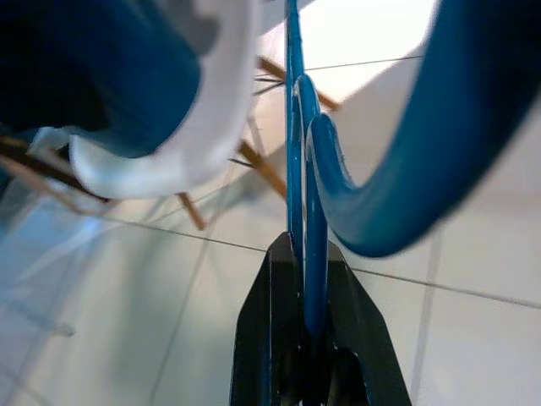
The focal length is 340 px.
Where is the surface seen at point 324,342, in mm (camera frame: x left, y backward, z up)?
(-10, -67, -29)

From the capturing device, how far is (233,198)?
3.046 feet

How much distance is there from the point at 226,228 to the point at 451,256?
52.2cm

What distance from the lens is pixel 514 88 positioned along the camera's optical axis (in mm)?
39

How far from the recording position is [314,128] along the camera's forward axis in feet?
0.220

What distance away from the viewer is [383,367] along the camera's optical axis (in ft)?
0.198

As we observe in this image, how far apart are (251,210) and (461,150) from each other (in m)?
0.852

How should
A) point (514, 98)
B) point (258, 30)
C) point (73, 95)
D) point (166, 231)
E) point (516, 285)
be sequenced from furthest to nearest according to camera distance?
point (166, 231)
point (516, 285)
point (258, 30)
point (73, 95)
point (514, 98)

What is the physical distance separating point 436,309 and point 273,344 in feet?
2.250

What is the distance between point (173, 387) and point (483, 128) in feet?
3.083

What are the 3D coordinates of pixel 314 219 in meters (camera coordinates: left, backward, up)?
(-0.008, -0.065, -0.005)

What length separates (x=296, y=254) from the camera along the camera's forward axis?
0.083 meters

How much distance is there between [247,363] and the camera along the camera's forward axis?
60mm

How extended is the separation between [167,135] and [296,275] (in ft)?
1.597

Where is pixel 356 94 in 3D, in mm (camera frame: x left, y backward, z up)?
(-209, -863, 247)

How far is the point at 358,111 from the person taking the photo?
2.762 ft

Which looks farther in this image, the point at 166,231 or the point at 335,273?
the point at 166,231

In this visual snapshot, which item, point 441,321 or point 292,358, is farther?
point 441,321

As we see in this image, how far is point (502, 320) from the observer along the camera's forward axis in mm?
595

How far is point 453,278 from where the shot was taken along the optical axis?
0.651m

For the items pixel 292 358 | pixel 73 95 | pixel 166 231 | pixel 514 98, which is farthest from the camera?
pixel 166 231

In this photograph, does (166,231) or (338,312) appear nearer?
(338,312)

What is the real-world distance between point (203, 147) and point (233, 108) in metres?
0.072
